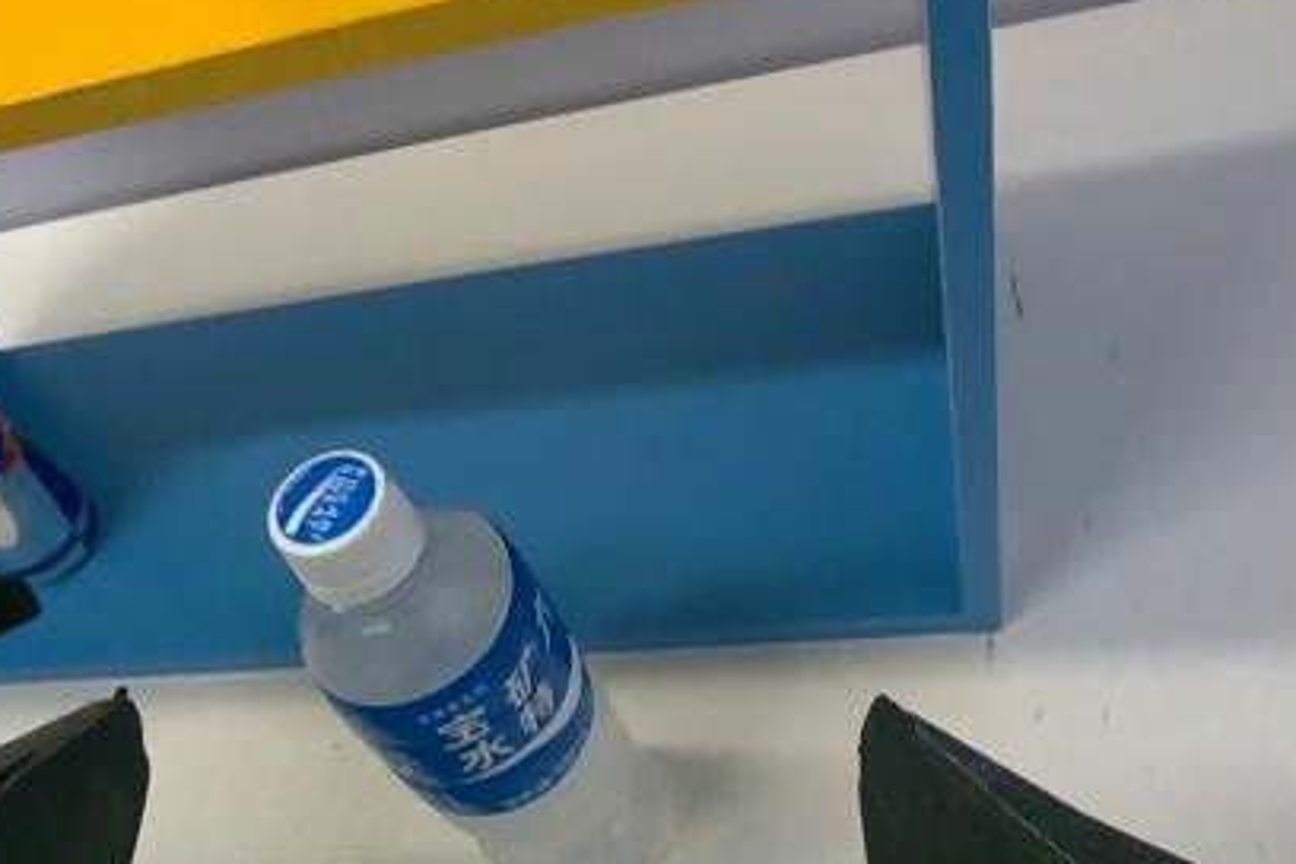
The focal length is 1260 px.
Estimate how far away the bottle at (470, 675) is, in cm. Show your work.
Actual size ≈ 5.9 cm
Endpoints: (375, 752), (554, 609)
Size in the image = √((554 − 375)² + (752 − 609)²) = 229 px
Distance from the camera = focal length × actual size / size in the image = 1260 × 5.9 / 229 = 32.5 cm
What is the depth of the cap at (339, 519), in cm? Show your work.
Actual size ≈ 3.3 cm
Endpoints: (301, 468), (389, 585)
Size in the image = √((389 − 301)² + (585 − 468)²) = 146 px
Distance from the camera = focal length × actual size / size in the image = 1260 × 3.3 / 146 = 28.5 cm
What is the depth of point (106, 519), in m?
0.587
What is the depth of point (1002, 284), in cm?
50.9
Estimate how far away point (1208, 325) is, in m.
0.469
